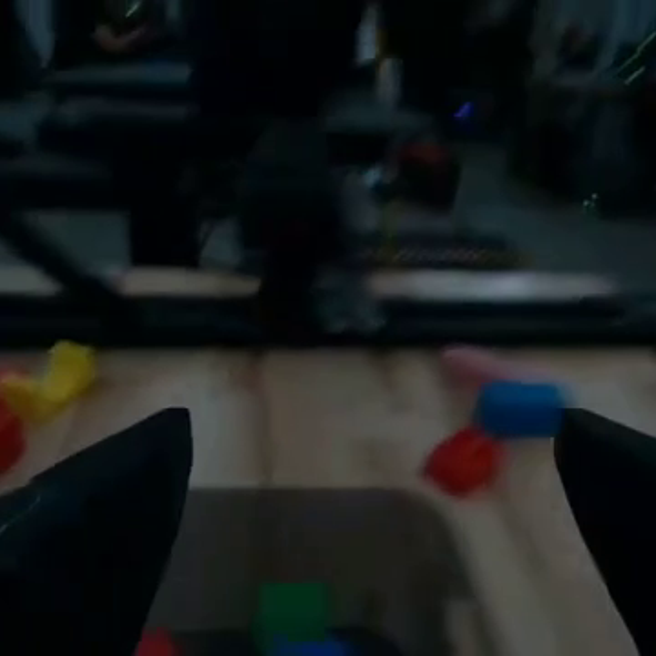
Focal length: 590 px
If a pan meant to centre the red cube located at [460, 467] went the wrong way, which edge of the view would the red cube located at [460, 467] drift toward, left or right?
right
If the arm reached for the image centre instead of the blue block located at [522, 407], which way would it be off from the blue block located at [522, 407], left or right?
left
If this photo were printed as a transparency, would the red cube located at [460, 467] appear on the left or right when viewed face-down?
left
